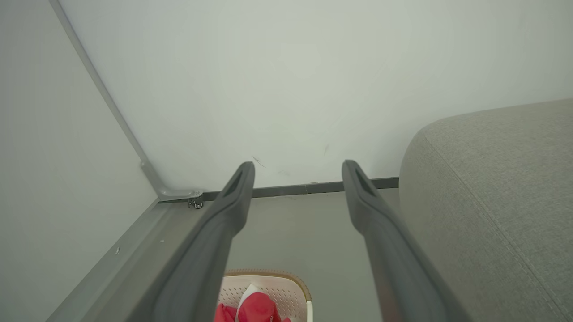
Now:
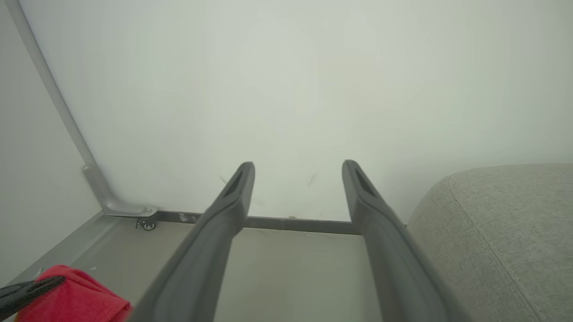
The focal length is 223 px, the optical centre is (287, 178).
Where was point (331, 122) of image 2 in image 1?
[336, 99]
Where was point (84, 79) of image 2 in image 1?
[136, 91]
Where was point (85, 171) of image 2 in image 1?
[142, 167]
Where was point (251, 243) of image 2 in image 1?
[283, 207]
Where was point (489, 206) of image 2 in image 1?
[446, 136]
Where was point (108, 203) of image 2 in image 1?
[162, 191]
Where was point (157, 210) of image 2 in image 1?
[203, 191]
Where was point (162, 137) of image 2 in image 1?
[203, 130]
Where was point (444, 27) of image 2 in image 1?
[414, 14]
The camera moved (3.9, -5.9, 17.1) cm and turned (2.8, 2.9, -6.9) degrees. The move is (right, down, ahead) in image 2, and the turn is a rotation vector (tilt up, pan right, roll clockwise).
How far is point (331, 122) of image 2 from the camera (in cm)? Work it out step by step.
Match in image 1: (336, 99)
Lens distortion: small
With the camera's turn undone = (336, 99) rotated by (-2.8, -2.9, 6.9) degrees = (332, 117)
Disparity in y = 117 - 122 = -5 px, too small to triangulate
Estimated depth: about 55.0 cm
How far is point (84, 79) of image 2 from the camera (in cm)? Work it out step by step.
Match in image 1: (136, 91)
Lens distortion: too large to triangulate
Estimated depth: about 64.0 cm
